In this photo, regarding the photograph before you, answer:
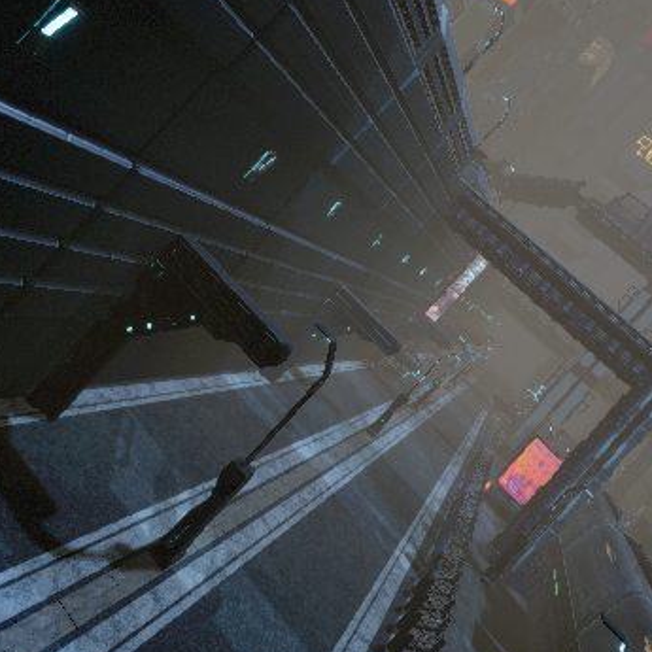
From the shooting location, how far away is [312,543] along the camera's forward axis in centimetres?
1885

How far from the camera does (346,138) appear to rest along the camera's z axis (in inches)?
645

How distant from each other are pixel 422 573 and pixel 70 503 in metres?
12.8

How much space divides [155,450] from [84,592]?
16.4 feet

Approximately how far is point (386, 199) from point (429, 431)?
2186 cm

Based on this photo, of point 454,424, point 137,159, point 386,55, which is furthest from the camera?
point 454,424

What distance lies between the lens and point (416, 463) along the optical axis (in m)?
32.3

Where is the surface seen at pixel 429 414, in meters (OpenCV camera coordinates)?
(7.59, 6.05, 43.95)

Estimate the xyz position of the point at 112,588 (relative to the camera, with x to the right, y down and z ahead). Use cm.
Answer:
(-370, 456, 1257)

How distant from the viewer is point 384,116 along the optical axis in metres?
16.4

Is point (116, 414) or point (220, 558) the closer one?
point (220, 558)

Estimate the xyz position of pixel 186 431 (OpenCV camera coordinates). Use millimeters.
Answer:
(-3781, 2795, 18591)

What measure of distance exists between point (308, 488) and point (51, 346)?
1013cm

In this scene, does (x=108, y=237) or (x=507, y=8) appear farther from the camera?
(x=507, y=8)

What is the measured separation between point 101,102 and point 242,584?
35.8 ft

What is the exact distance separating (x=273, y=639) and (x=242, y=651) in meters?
1.05

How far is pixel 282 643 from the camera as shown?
14.7m

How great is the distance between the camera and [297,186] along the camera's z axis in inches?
650

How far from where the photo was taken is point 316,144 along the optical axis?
15001mm

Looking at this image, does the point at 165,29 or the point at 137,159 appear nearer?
the point at 165,29

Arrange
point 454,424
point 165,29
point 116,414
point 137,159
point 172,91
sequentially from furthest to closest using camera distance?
point 454,424 → point 116,414 → point 137,159 → point 172,91 → point 165,29

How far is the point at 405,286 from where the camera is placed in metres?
36.4

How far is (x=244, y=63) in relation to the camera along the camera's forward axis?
10832 millimetres
